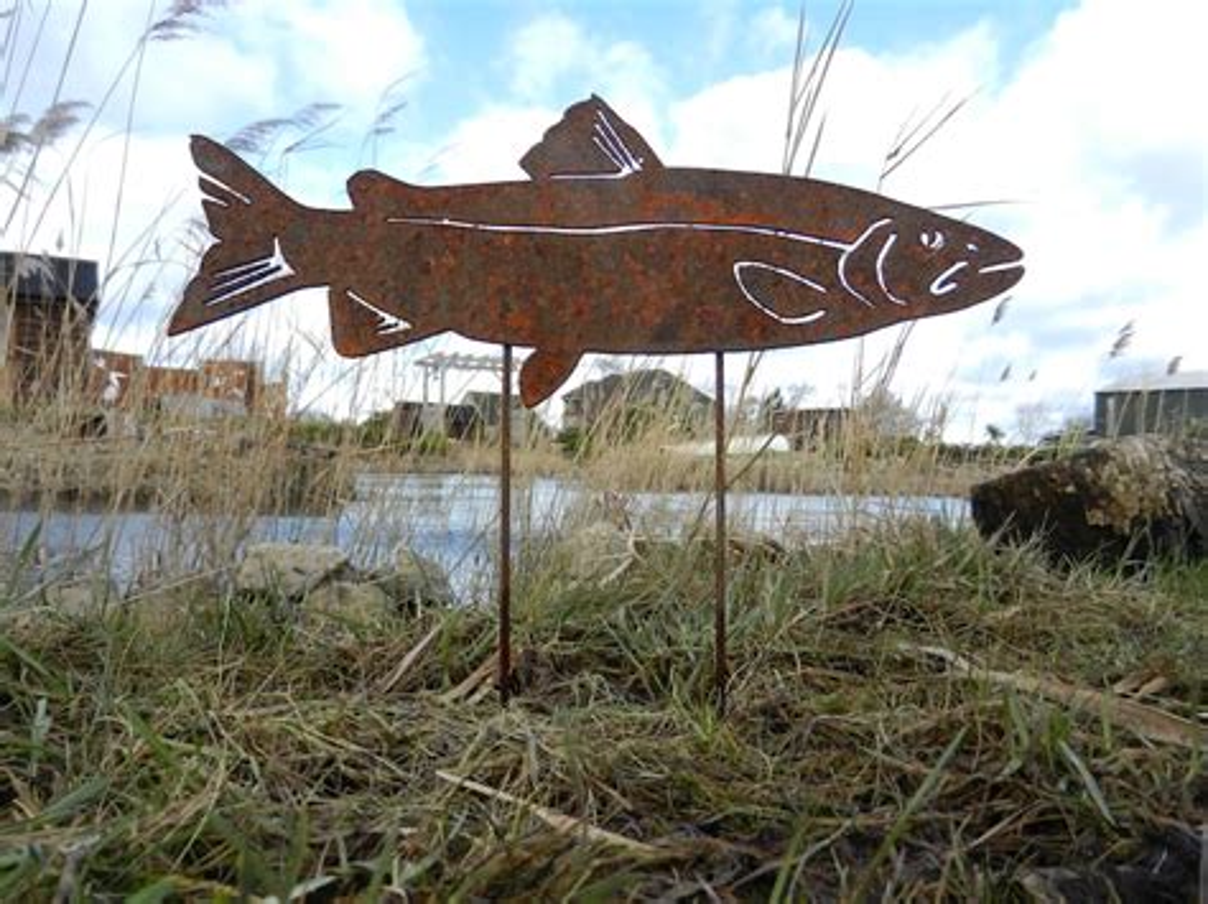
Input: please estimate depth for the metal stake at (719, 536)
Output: Estimated at 1.168 m.
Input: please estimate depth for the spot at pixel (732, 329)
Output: Estimated at 1.170 m.
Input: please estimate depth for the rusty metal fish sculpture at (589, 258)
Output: Estimated at 1.166 m.
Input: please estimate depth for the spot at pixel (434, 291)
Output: Estimated at 1.163 m.
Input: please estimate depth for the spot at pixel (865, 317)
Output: Estimated at 1.178 m.
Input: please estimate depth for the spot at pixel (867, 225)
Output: Estimated at 1.178 m.
